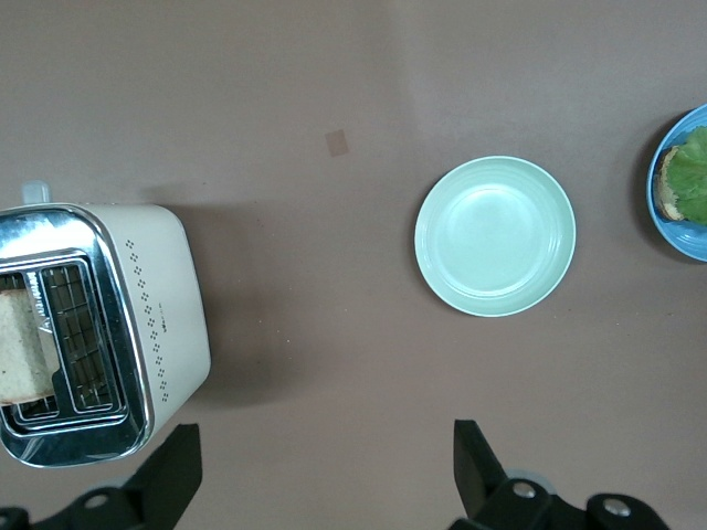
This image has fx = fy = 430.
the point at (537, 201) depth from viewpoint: 53.5 cm
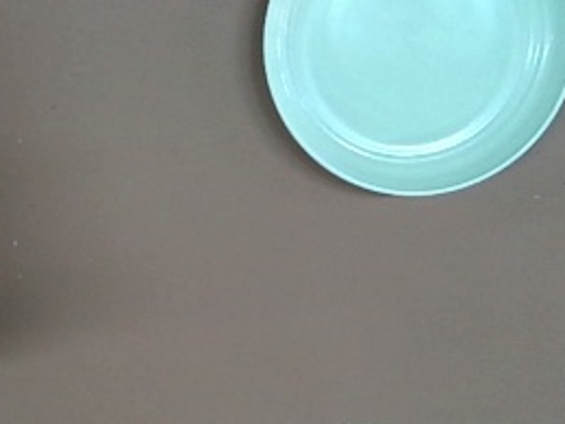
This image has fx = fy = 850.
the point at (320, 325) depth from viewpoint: 60.7 cm
